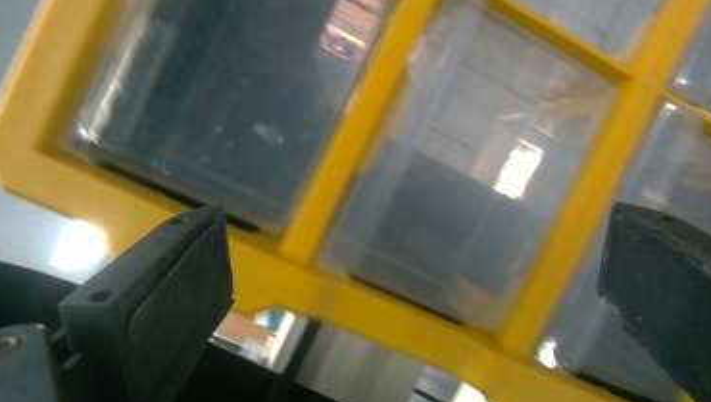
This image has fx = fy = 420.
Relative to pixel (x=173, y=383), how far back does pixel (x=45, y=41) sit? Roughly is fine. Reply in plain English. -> It's 6 cm farther away.
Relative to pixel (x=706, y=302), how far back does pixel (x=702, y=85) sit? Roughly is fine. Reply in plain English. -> It's 9 cm farther away.
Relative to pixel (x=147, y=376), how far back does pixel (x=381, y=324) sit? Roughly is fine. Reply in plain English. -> It's 9 cm farther away.
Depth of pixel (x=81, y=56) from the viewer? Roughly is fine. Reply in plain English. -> Estimated at 14 cm.
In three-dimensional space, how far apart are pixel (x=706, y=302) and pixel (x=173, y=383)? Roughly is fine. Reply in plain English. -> That's roughly 9 cm.
